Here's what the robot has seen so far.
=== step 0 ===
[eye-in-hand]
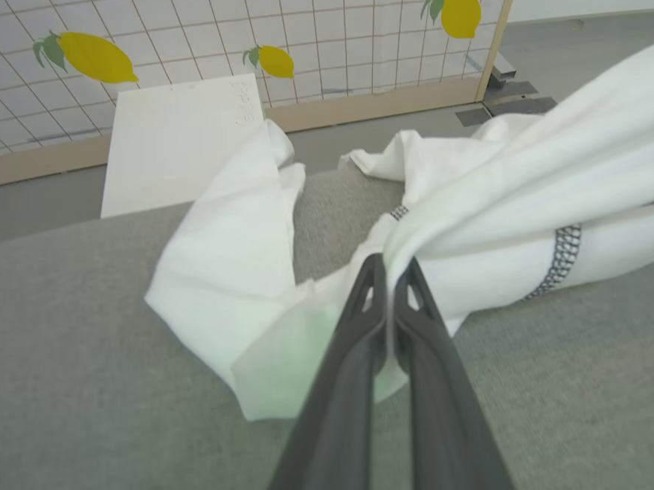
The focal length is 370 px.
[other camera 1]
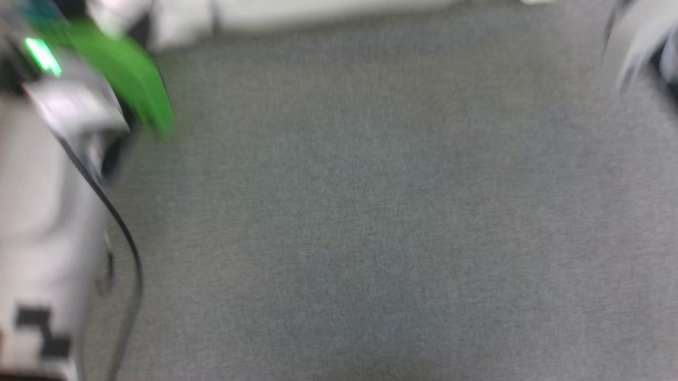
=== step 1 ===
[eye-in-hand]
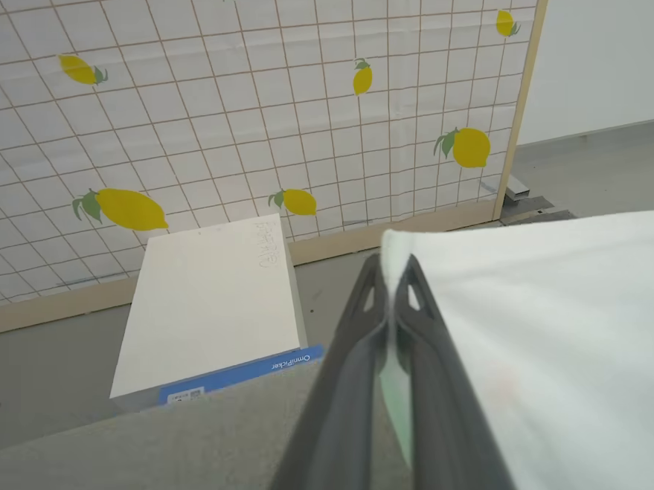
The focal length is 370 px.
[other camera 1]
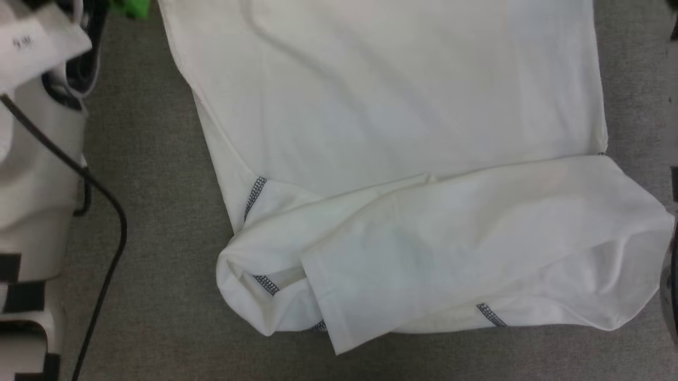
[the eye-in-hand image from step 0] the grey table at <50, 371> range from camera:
17cm
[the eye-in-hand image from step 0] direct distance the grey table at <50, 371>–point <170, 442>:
7cm
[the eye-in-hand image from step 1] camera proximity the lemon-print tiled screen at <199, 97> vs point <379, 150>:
the lemon-print tiled screen at <199, 97>
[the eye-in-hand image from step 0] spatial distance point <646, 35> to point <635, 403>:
131cm
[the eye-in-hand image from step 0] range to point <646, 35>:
90cm
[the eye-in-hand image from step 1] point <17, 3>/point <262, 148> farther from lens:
point <262, 148>
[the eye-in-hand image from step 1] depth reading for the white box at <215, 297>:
55cm
